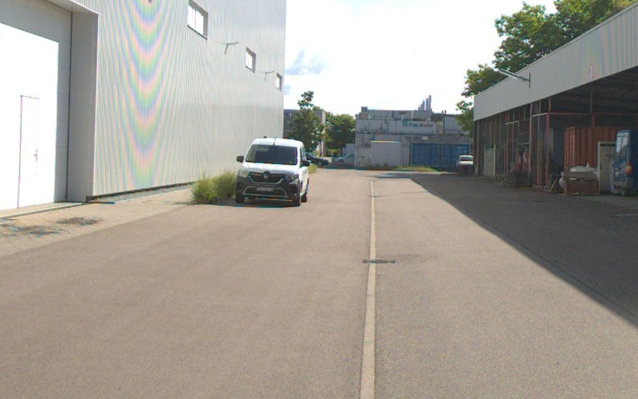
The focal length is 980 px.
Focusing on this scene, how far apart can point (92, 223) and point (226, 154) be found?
27108 mm

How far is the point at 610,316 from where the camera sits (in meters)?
9.15

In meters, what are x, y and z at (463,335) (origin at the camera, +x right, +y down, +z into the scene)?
(1.24, 1.11, 8.37)

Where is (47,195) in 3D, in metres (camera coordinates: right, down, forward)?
(-6.19, -0.11, 22.82)

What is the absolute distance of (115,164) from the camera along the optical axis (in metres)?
26.0

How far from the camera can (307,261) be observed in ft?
46.3

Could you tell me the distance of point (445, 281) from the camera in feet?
39.7

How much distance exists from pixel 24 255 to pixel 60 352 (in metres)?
6.26

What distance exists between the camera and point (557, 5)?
3056 inches

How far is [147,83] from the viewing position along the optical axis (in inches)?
1154

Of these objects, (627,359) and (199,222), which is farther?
(199,222)

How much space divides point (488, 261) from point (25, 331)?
7.72 metres

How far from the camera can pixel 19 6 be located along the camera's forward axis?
812 inches

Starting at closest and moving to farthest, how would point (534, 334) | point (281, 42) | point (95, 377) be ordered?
point (95, 377), point (534, 334), point (281, 42)

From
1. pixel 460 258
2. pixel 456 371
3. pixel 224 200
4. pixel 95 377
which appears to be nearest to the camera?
pixel 95 377

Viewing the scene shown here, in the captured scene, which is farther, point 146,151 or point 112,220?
point 146,151

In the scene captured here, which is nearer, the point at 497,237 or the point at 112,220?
the point at 497,237

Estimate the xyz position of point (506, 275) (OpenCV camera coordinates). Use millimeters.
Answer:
(2419, 933, 12525)

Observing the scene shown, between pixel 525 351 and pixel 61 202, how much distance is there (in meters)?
18.0

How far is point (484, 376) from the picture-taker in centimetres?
684

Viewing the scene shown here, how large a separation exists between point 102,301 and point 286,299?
1.88 m

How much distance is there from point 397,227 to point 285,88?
53.0 m

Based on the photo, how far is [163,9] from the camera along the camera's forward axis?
31143 mm
